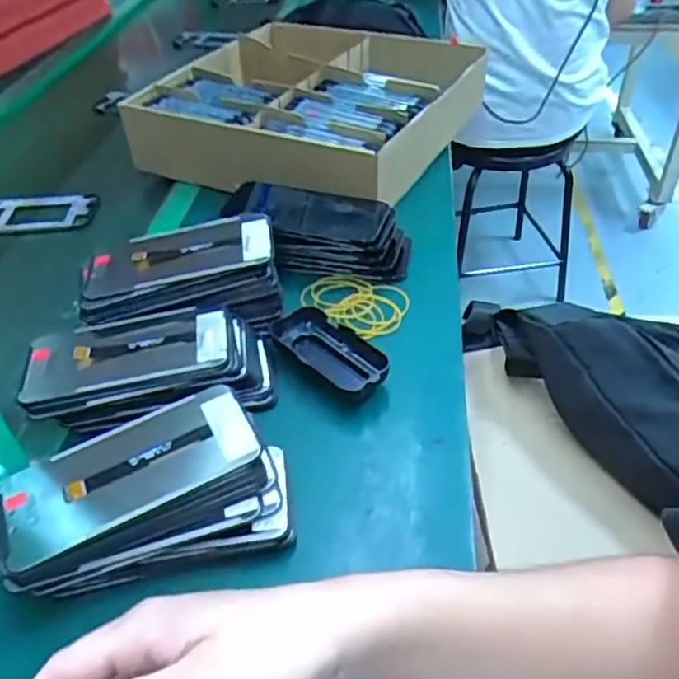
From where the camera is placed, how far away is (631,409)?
18.36 inches

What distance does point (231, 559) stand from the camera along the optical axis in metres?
0.400

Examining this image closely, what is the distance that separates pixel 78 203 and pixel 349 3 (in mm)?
546

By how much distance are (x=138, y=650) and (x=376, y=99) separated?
25.92 inches

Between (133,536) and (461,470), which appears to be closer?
(133,536)

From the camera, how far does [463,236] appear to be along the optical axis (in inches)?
80.79

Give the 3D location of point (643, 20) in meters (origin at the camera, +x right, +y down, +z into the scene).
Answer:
(0.871, -0.916, 1.824)

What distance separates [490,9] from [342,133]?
2.563 feet

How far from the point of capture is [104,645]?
27.5cm

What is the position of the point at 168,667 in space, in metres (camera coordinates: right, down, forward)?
(-0.069, 0.132, 0.255)

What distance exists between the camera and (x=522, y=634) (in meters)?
0.310

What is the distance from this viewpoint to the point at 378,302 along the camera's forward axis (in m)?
0.601

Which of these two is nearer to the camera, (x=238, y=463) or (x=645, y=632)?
(x=645, y=632)

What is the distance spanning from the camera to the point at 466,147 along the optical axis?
4.882ft

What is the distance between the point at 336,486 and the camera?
445mm

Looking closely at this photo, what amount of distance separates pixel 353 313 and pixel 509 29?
97.5 centimetres

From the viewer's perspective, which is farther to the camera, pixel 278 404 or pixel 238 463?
pixel 278 404

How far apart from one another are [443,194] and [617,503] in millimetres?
403

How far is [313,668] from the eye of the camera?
262 mm

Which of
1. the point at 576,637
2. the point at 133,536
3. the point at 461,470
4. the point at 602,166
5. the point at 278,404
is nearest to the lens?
the point at 576,637

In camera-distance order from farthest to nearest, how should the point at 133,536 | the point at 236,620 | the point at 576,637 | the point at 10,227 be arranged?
the point at 10,227 > the point at 133,536 > the point at 576,637 > the point at 236,620

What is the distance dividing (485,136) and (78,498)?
1285mm

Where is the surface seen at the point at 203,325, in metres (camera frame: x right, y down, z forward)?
(-0.109, -0.012, 0.510)
